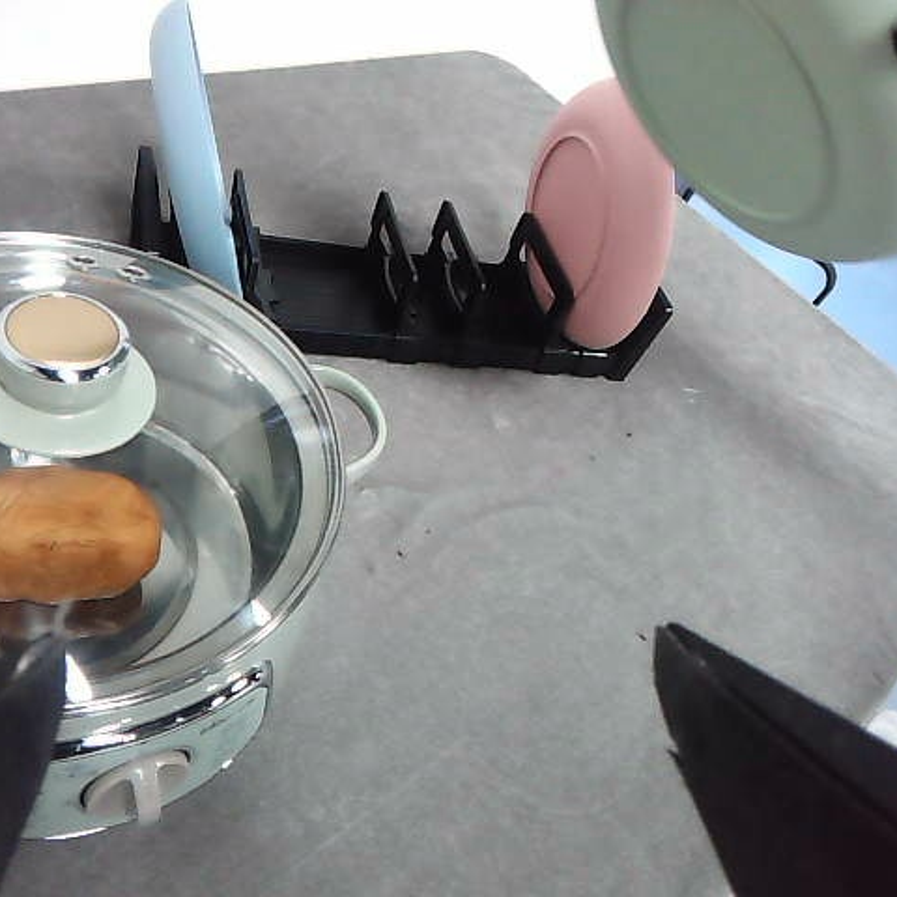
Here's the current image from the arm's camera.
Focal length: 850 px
Question: Hit the knob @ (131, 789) from its right side, as seen in the image: would it move toward the picture's middle?
Answer: no

Question: Sliding the knob straight sideways out of the frame, which way is the shorter trip, left or right?
Answer: left

